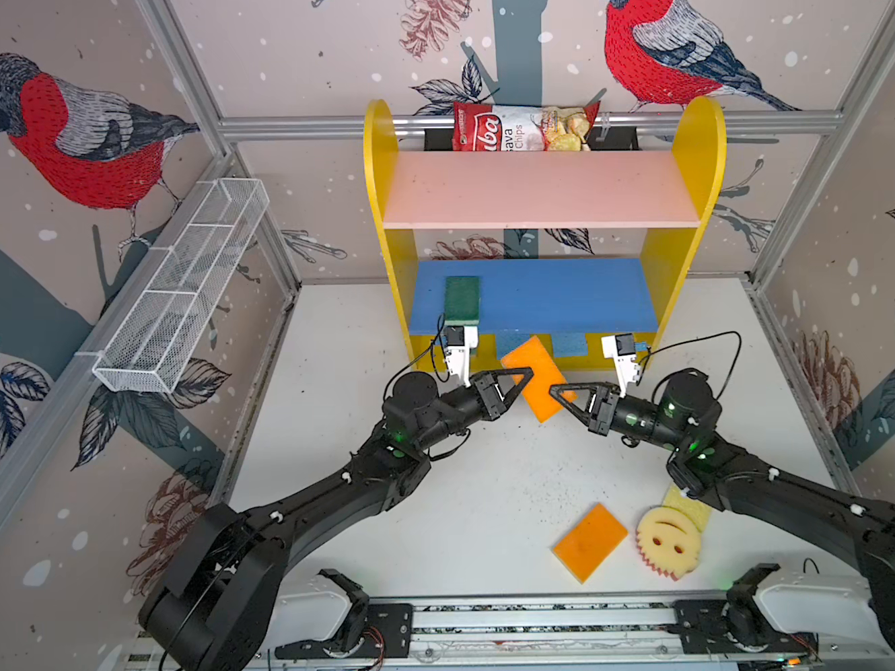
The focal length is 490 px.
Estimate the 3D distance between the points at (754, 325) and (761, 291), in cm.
17.0
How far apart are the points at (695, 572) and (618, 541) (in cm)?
12.8
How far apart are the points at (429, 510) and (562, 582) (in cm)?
25.6
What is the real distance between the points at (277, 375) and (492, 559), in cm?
60.4
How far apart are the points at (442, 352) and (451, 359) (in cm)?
1.6
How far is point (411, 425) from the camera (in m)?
0.610
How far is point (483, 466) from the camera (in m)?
0.924
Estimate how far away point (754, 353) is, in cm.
109.7
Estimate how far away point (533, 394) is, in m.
0.743
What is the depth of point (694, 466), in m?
0.636
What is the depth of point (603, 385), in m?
0.704
